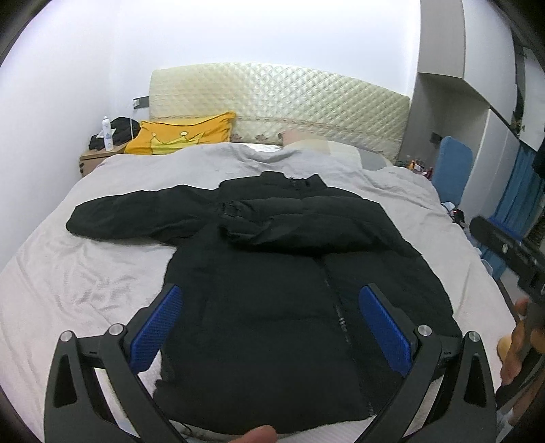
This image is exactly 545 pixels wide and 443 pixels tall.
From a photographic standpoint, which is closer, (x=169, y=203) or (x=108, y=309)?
(x=108, y=309)

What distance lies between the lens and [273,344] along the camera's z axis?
0.244 meters

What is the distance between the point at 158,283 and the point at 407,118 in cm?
157.8

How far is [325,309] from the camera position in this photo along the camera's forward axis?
0.994ft

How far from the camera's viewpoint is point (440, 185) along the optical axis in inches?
34.84

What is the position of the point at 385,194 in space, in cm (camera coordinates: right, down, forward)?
(47.5, -12.8, 76.9)

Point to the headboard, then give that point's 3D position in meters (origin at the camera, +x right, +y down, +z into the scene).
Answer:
[279, 99], at (0.052, -0.725, 1.055)

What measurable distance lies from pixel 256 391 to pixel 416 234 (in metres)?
0.686

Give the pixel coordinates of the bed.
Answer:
[85, 272]

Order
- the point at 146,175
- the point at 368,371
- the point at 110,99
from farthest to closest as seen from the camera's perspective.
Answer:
1. the point at 110,99
2. the point at 146,175
3. the point at 368,371

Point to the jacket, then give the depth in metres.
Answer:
[272,306], 0.304 metres

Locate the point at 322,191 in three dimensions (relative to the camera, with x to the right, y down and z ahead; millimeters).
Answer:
(151, -100, 599)

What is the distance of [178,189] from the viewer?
0.503 metres

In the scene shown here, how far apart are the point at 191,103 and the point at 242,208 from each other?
1.021 m

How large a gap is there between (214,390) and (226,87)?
1.300 meters

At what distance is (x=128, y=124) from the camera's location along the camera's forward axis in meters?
1.089

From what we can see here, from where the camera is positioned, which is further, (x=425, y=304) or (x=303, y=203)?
(x=303, y=203)

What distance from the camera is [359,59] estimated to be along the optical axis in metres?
0.917

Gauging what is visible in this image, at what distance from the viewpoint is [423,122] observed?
1.060m

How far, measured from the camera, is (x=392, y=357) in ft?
0.212
